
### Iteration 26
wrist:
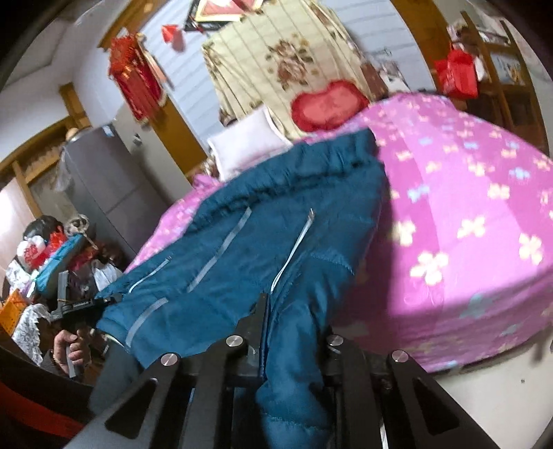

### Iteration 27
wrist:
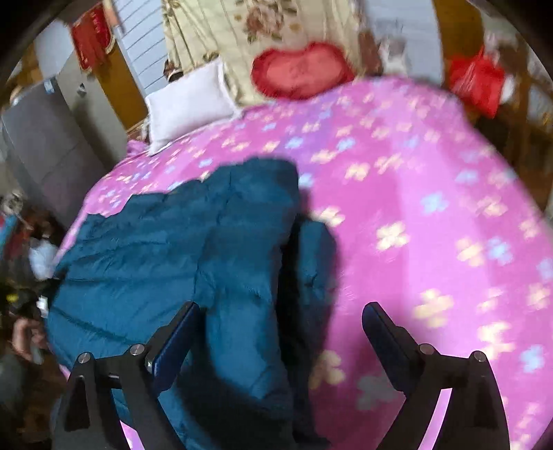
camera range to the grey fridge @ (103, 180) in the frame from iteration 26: 116.1 centimeters
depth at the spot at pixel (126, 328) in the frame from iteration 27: 14.1 centimeters
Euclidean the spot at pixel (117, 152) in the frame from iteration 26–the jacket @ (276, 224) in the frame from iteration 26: 180.0 centimeters
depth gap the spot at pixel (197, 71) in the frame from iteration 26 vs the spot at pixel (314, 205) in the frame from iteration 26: 76.3 centimeters
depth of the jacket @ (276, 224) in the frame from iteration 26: 34.0 centimeters
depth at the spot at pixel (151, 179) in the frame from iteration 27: 55.2 centimeters
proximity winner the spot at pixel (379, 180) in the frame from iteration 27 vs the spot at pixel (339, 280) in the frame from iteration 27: the spot at pixel (339, 280) in the frame from iteration 27
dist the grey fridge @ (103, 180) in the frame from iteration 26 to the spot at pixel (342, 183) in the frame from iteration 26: 170.2 centimeters
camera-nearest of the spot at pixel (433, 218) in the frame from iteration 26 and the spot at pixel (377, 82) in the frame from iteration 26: the spot at pixel (433, 218) in the frame from iteration 26
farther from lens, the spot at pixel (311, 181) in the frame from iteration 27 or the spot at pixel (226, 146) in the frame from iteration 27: the spot at pixel (226, 146) in the frame from iteration 27
